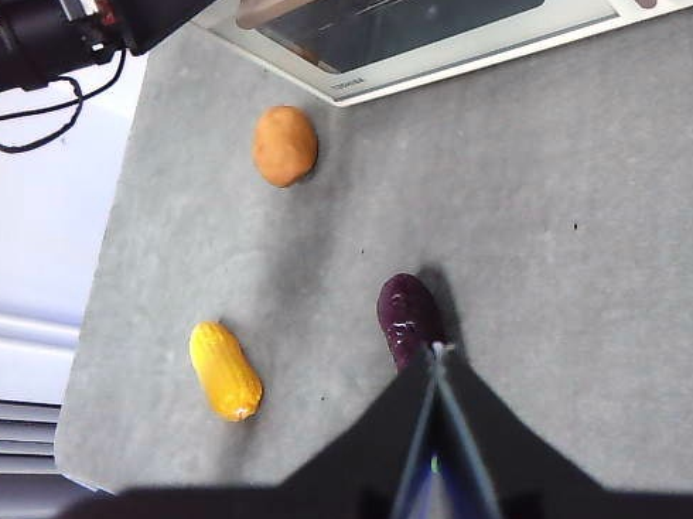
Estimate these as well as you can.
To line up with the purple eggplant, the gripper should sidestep left.
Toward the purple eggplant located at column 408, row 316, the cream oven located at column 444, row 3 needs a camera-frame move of 2.8 centimeters to the left, 22.3 centimeters down and 4.0 centimeters forward.
